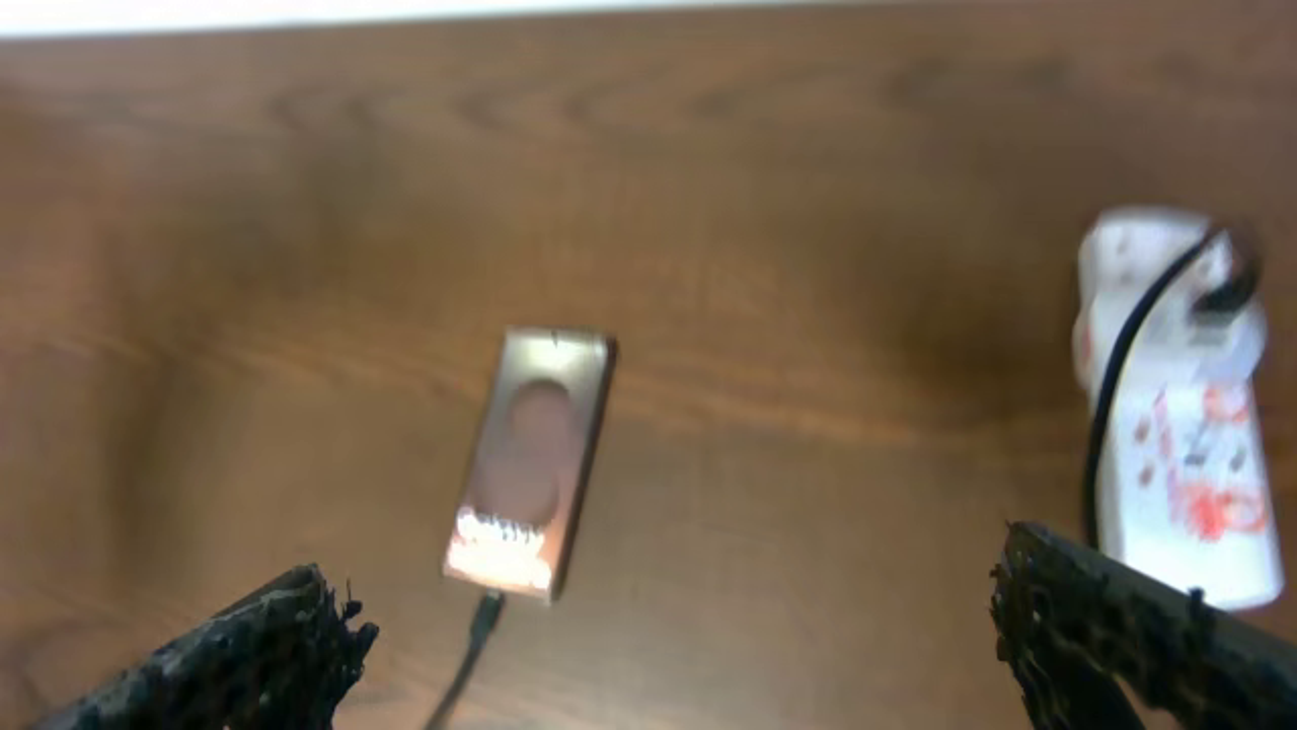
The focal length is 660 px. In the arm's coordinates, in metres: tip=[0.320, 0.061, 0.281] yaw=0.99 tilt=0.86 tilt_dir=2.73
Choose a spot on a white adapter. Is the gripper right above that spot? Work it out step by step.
White adapter: at (1182, 493)
Where the gripper would land: (745, 638)
Error right in the image ≈ 0.213 m
Error up in the image ≈ 0.065 m
Image right, in the arm's axes = (cos(yaw), sin(yaw)) = (cos(0.99), sin(0.99)) = (0.549, 0.836)
Image up, in the arm's axes = (-sin(yaw), cos(yaw)) = (-0.836, 0.549)
Move = error right × image right + error up × image up = 0.213 × (0.549, 0.836) + 0.065 × (-0.836, 0.549) = (0.063, 0.214) m
Goal = tip + move = (0.320, 0.061) + (0.063, 0.214) = (0.383, 0.275) m
Length of the move = √(0.063² + 0.214²) = 0.223 m
Lined up (within 0.02 m)? 0.223 ≥ 0.02, so no
